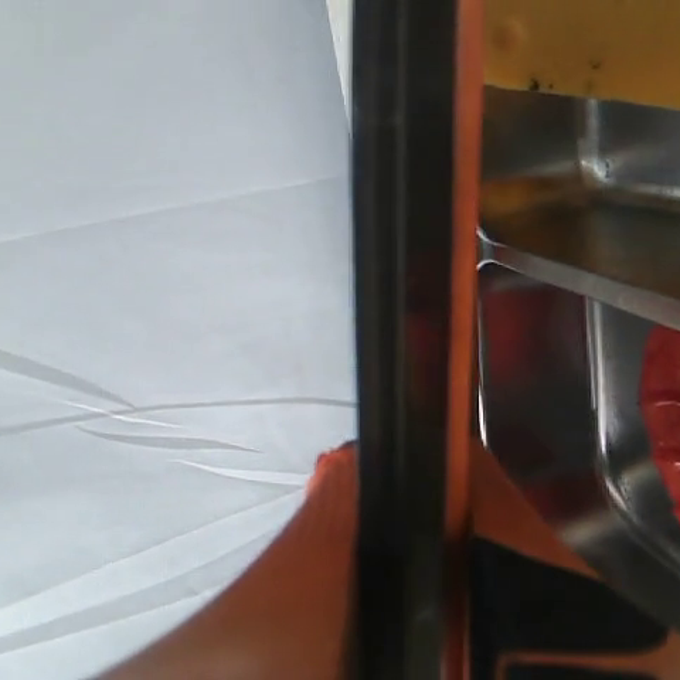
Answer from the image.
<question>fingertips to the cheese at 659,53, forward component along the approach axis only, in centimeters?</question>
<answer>About 7.5cm.</answer>
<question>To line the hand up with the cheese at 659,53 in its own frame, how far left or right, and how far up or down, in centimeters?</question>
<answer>5.8cm to the right, 7.0cm up.</answer>
